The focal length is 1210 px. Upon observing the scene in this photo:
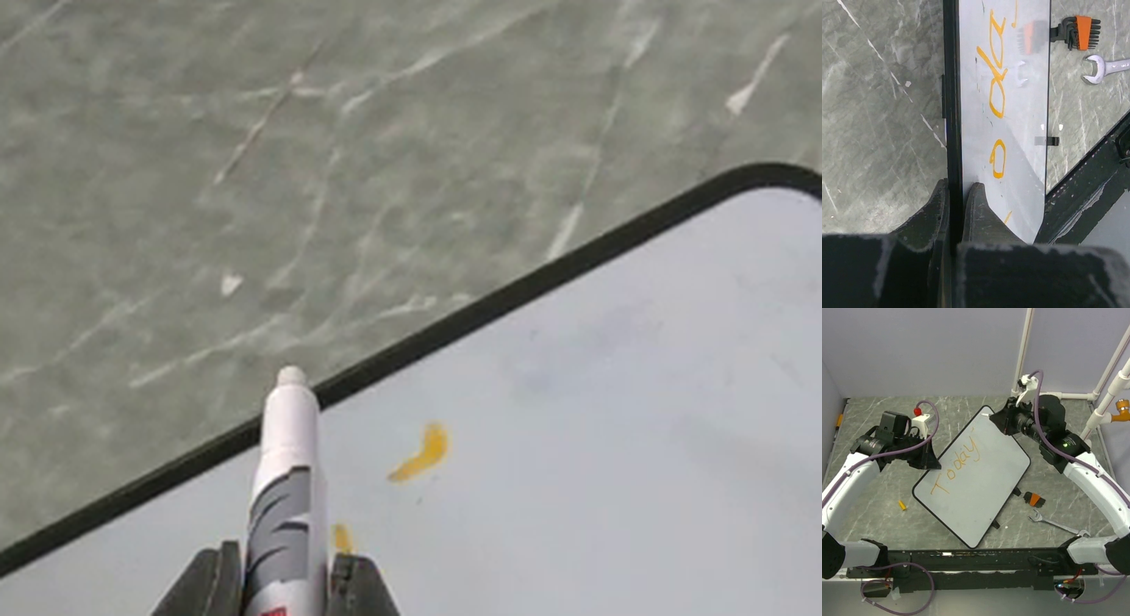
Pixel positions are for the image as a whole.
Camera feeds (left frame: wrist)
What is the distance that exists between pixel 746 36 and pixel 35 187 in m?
0.379

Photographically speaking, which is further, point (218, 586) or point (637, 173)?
point (637, 173)

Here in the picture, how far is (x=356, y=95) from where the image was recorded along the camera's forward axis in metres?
0.635

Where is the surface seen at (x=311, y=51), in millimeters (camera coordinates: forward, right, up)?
(660, -54, 136)

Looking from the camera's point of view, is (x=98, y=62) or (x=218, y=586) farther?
(x=98, y=62)

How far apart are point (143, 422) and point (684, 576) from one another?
333 mm

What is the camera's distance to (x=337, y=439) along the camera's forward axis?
0.292m

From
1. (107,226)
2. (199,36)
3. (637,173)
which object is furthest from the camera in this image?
(199,36)

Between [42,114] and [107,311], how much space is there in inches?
6.06

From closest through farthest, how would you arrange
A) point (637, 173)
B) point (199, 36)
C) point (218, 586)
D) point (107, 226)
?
1. point (218, 586)
2. point (637, 173)
3. point (107, 226)
4. point (199, 36)

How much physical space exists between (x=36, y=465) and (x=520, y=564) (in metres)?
0.345

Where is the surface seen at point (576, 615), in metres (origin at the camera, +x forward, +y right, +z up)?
(0.298, 0.041, -0.077)

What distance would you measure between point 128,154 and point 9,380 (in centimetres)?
14.3

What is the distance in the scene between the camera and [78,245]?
63.7 centimetres

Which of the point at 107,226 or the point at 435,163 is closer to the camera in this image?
the point at 435,163

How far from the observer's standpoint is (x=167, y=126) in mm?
663

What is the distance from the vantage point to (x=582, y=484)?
0.294 metres

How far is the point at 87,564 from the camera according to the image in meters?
0.294

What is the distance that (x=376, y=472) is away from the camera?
0.293 metres

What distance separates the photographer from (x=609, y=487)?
0.965 ft

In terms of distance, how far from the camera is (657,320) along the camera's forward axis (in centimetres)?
29.1

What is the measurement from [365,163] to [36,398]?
0.662 feet

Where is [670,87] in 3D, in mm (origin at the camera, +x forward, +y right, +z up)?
(582, 119, 101)
